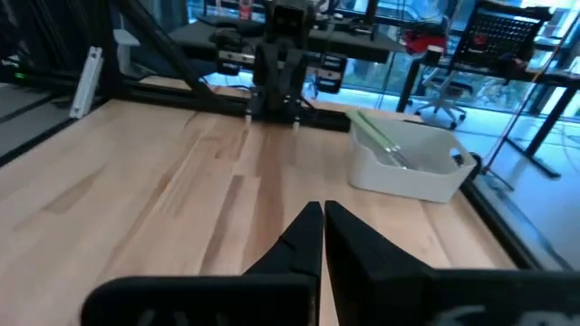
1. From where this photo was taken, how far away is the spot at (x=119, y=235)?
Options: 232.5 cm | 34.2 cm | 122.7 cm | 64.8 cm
34.2 cm
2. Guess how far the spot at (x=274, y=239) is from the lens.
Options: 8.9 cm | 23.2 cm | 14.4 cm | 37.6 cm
37.6 cm
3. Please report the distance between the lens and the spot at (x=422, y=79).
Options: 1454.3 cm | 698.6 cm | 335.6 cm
335.6 cm
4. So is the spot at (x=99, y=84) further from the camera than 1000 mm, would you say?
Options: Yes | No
No
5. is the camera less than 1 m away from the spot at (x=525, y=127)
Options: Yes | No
No
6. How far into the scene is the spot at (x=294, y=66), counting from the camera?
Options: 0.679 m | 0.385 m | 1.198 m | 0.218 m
0.385 m
